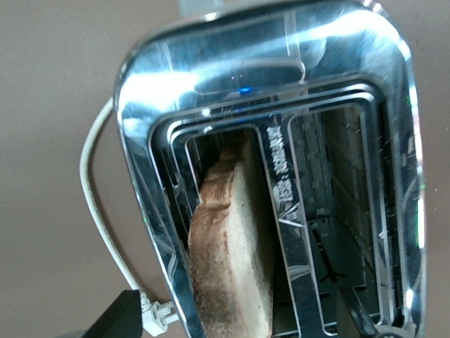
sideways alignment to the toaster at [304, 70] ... right by 3 cm
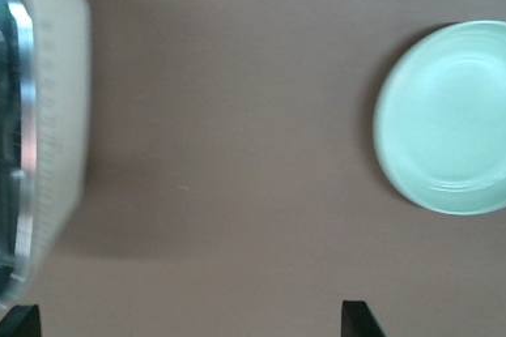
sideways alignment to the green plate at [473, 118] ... right by 26 cm
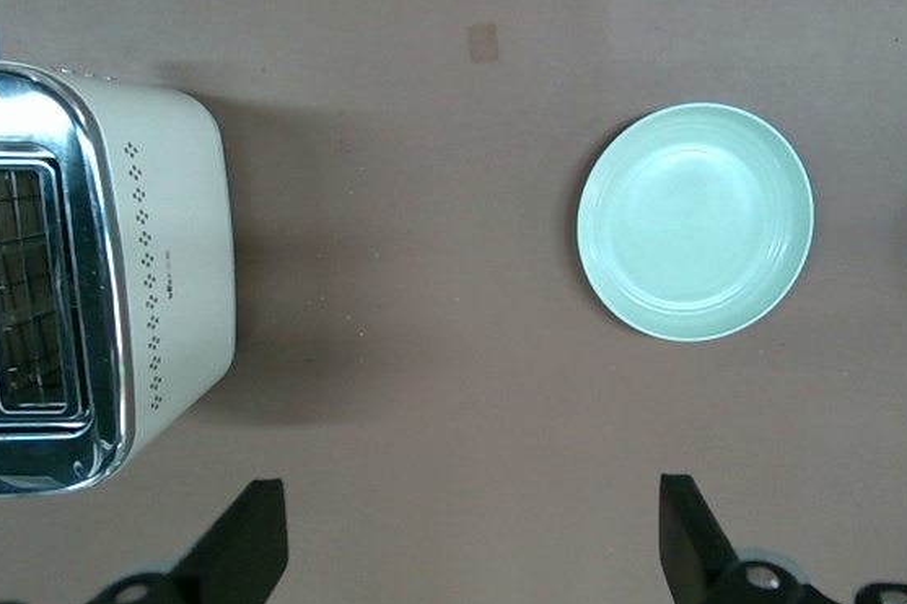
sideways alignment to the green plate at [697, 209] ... right by 16 cm
